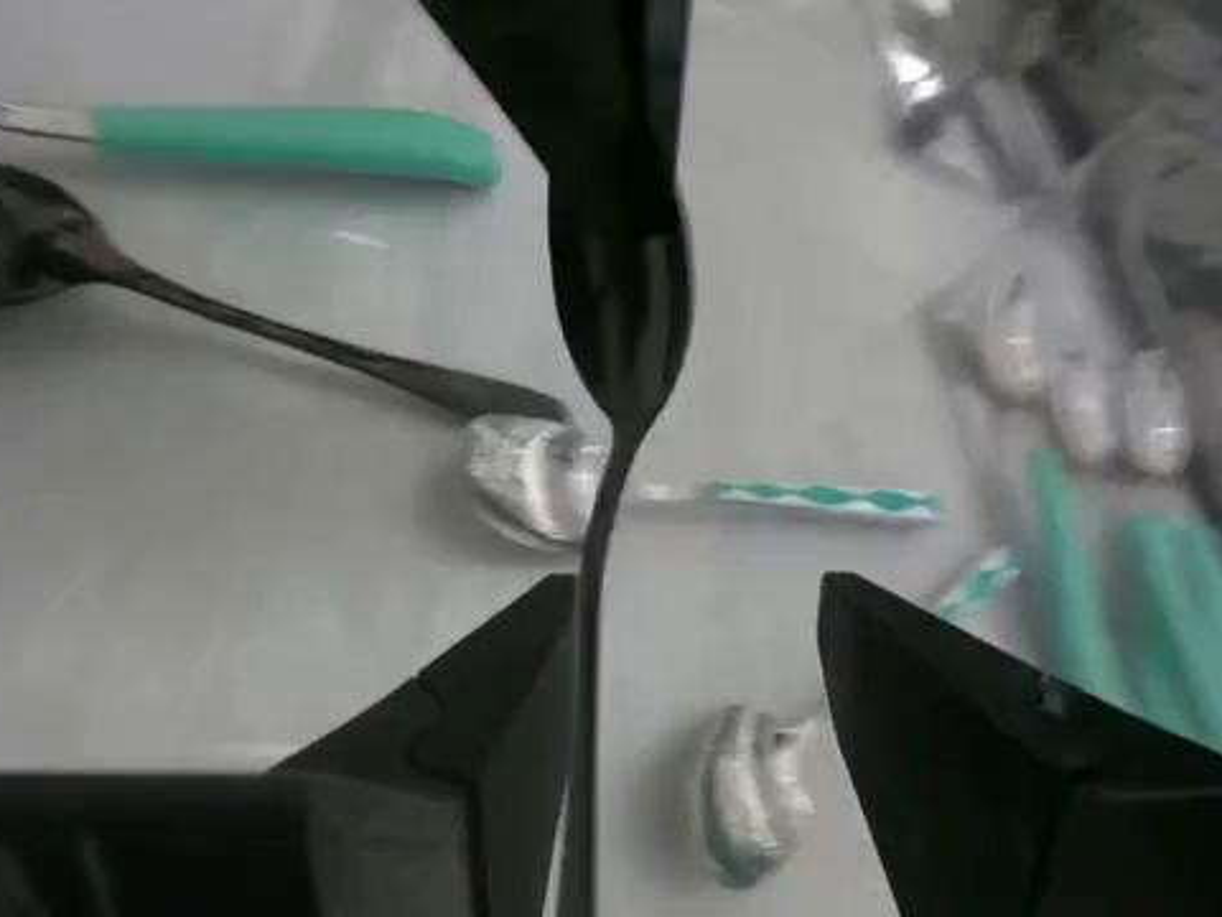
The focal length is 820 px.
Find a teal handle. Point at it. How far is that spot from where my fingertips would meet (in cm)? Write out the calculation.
Where the fingertips would meet: pixel (702, 602), depth: about 10.9 cm
Teal handle: pixel (372, 141), depth: about 22.8 cm
Forward = object depth - fingertip depth = 22.8 - 10.9 = 11.9 cm
Right of the fingertips: about -8.0 cm
Down from the fingertips: about -10.8 cm
Straight-line distance = sqrt(forward^2 + right^2 + down^2) = sqrt(11.9^2 + (-8.0)^2 + (-10.8)^2) = 18.0 cm
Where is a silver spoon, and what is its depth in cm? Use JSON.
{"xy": [538, 462], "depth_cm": 20.4}
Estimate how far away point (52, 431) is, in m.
0.172
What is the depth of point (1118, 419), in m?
0.356
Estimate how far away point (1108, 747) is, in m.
0.061
